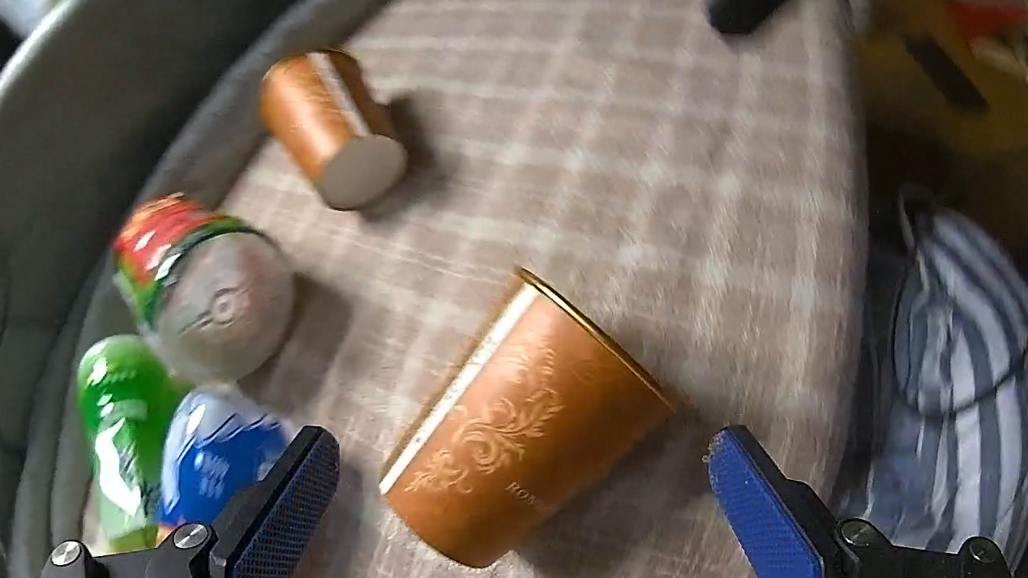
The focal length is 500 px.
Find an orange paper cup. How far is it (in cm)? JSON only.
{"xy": [545, 403], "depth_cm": 13.2}
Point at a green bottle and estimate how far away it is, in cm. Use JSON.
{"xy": [130, 399], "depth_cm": 19.6}
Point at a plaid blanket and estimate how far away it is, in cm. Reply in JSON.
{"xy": [671, 172], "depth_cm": 22.8}
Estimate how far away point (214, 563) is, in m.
0.06
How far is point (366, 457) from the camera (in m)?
0.20
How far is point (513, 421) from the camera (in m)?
0.13
